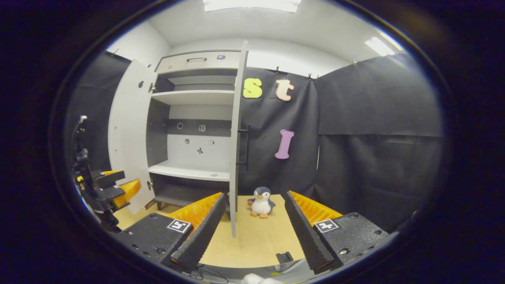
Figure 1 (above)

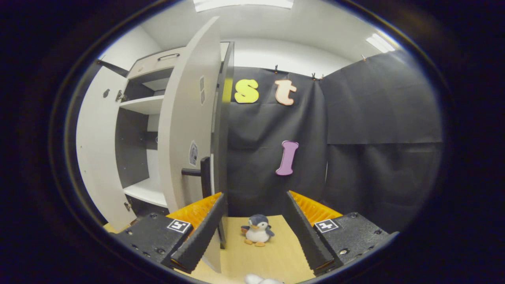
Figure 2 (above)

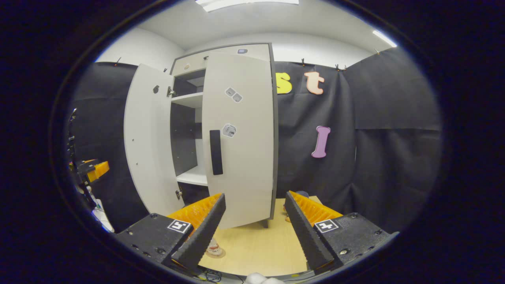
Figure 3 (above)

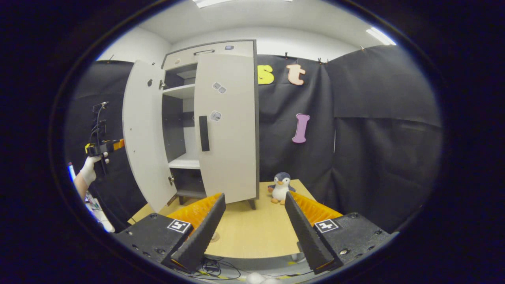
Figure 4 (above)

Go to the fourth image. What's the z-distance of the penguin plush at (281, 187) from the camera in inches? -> 31.3 inches
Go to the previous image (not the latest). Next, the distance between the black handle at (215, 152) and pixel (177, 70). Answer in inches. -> 21.1 inches
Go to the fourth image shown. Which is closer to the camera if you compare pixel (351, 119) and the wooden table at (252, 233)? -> the wooden table at (252, 233)
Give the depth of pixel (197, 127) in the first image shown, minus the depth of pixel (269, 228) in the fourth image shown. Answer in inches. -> 7.3 inches
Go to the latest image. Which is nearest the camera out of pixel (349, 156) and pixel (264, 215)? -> pixel (264, 215)
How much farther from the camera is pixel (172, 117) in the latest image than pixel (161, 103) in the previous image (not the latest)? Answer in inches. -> 7.9 inches
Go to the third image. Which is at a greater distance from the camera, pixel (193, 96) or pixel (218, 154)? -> pixel (193, 96)
